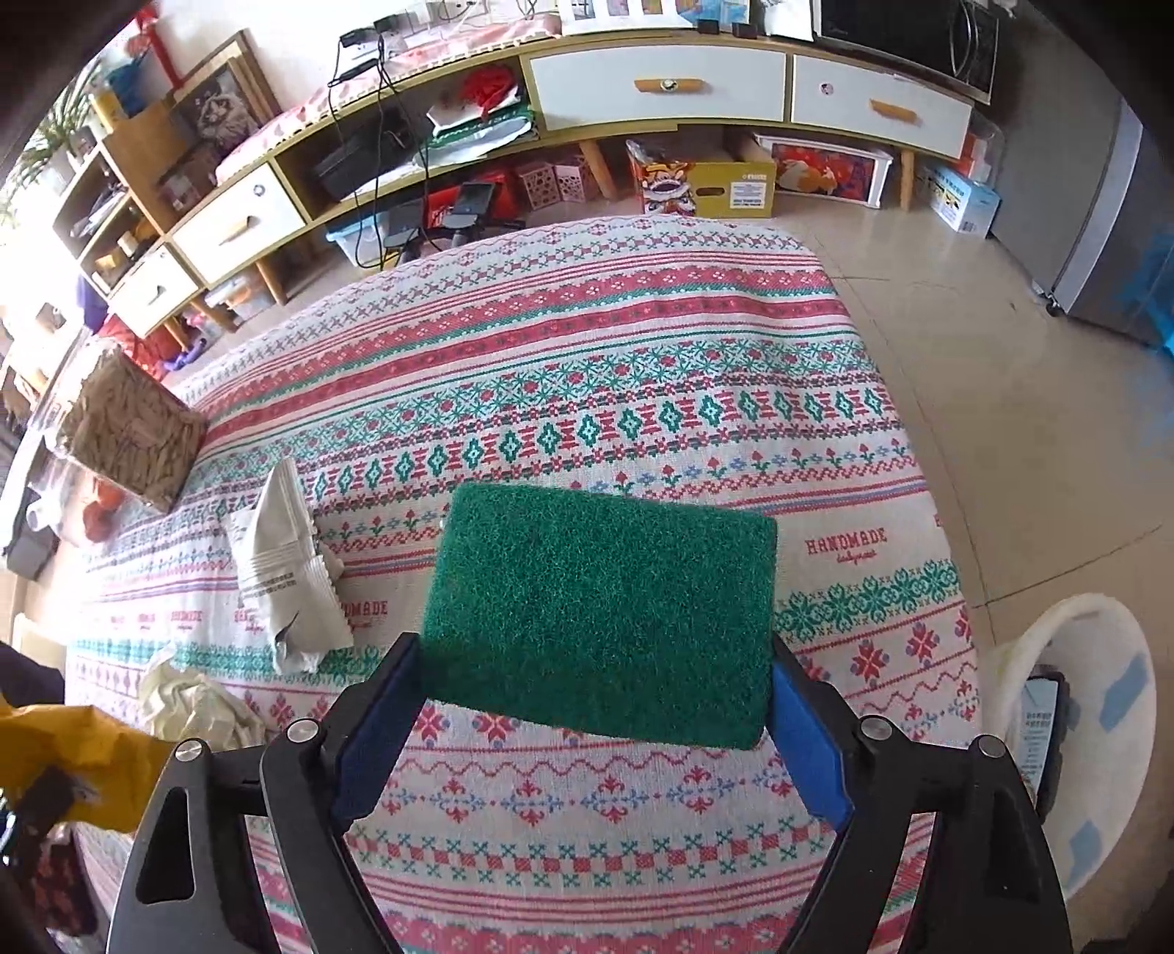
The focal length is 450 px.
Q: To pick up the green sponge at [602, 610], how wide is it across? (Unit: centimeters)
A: Probably around 5.8 cm.
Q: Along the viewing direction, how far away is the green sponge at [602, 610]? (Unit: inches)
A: The camera is 4.1 in from the green sponge at [602, 610].
